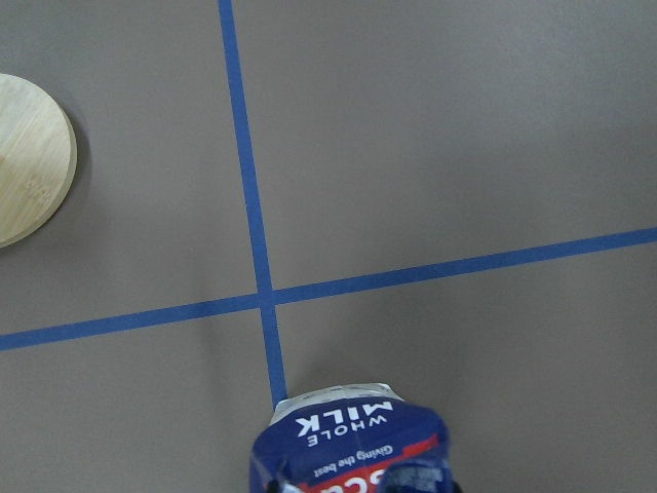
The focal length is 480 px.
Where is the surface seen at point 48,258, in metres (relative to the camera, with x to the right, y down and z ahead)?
(-0.190, 0.006, 0.323)

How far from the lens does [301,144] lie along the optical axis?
0.343 meters

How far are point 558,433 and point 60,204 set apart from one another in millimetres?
368

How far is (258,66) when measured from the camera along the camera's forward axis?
35.4 centimetres

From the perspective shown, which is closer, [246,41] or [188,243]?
[188,243]

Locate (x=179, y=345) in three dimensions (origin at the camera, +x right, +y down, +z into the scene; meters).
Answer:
(-0.098, 0.063, 0.314)

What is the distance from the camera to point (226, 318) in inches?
12.50

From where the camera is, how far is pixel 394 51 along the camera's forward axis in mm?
359

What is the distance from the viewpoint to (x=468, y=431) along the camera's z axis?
30.7 centimetres

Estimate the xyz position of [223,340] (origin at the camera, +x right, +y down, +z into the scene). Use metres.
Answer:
(-0.070, 0.060, 0.315)

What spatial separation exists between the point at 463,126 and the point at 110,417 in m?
0.311

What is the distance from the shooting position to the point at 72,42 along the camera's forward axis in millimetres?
355

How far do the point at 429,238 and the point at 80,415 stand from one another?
0.256 meters

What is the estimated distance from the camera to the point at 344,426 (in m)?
0.195

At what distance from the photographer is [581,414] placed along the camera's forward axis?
0.311m

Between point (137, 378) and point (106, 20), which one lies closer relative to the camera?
point (137, 378)

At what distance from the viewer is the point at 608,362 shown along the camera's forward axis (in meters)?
0.318

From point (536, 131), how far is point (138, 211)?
29.0 cm

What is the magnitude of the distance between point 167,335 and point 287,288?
0.085m

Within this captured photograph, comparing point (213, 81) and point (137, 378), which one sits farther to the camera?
point (213, 81)

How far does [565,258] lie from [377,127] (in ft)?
0.526

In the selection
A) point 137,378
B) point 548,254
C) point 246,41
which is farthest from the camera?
point 246,41

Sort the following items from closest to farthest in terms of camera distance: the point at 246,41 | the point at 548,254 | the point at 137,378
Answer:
1. the point at 137,378
2. the point at 548,254
3. the point at 246,41
